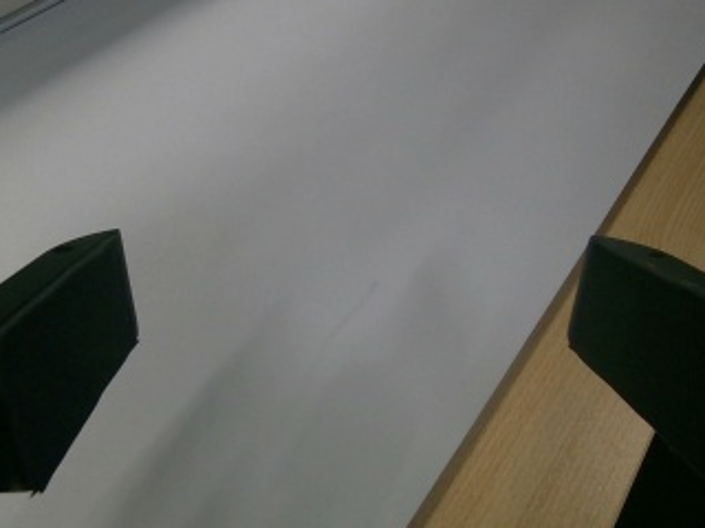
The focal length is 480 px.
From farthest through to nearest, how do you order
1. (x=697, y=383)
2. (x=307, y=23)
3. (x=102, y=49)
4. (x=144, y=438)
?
(x=307, y=23) > (x=102, y=49) > (x=144, y=438) > (x=697, y=383)

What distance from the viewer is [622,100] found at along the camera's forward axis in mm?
206

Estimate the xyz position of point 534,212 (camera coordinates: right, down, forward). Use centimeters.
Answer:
(6.3, -1.8, 17.0)

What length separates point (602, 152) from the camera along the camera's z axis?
0.619 ft

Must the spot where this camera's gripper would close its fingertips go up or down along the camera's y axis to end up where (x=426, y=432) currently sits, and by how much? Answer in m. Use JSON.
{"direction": "down", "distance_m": 0.042}

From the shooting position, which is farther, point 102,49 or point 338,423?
point 102,49

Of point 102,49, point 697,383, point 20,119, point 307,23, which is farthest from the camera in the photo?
point 307,23

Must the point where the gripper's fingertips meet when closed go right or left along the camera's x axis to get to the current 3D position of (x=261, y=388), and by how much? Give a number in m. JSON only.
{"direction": "left", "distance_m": 0.027}

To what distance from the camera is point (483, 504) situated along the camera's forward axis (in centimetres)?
13.3

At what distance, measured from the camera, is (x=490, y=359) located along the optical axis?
0.459 feet

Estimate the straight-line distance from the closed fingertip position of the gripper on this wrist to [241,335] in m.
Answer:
0.046

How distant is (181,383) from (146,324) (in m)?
0.021

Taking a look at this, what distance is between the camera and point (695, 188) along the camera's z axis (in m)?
0.187

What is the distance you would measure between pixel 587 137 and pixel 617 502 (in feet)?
0.426

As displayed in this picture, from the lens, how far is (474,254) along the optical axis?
0.159 m

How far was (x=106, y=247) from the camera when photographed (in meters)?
0.083

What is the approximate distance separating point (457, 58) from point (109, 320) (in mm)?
184

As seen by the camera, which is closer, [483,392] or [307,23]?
[483,392]

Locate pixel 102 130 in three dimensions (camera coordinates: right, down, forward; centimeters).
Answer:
(-9.3, -4.9, 17.1)

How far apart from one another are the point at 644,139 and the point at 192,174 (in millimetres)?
174

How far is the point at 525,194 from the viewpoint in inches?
6.84

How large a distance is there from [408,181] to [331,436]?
92mm

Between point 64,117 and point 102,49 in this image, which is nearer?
point 64,117

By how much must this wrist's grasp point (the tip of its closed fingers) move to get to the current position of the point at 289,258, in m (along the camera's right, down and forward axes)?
(-0.022, -0.004, 0.039)

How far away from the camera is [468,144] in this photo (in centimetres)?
18.4

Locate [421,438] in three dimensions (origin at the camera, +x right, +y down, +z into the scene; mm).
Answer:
(18, 46, 127)

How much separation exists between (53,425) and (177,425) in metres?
0.055
